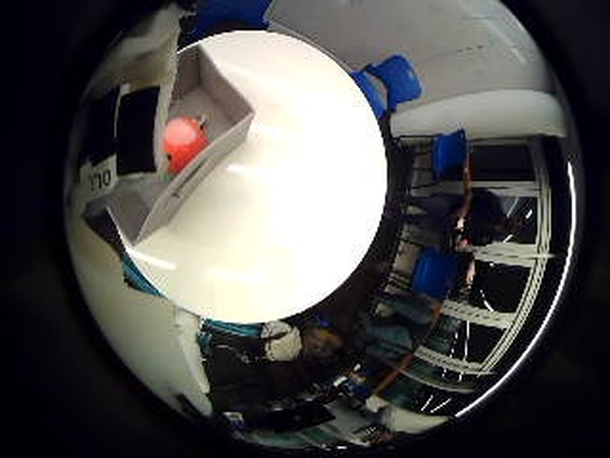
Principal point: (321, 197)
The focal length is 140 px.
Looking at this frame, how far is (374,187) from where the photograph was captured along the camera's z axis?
2.116 feet

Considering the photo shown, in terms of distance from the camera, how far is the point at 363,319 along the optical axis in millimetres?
1083

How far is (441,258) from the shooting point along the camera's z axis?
40.80 inches

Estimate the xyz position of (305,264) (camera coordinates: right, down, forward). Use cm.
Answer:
(-6.0, 24.4, 45.9)

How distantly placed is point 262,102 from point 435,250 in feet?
5.85

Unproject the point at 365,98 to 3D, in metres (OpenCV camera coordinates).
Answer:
(0.207, -0.471, 0.616)

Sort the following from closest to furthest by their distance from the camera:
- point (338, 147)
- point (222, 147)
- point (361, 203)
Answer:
point (222, 147) < point (338, 147) < point (361, 203)

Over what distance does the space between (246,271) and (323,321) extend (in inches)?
46.83

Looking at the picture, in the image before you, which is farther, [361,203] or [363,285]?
[363,285]

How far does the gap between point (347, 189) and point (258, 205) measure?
33.1cm

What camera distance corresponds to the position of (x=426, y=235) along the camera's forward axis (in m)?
2.13

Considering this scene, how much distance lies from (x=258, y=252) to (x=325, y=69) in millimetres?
730

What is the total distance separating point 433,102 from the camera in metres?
1.45

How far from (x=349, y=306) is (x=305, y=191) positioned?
1.95 m

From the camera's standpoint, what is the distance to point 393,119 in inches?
77.96

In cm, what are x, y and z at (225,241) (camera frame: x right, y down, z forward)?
(-26.1, 12.9, 32.6)

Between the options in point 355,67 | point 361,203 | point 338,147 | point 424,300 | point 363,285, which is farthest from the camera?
point 363,285

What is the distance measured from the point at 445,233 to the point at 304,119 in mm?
1551

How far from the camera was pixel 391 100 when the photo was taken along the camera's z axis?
1.12 metres

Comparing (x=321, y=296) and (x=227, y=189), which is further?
(x=321, y=296)

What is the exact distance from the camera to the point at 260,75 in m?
0.35

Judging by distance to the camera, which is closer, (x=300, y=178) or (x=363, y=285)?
(x=300, y=178)

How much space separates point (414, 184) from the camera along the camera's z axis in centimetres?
255.1
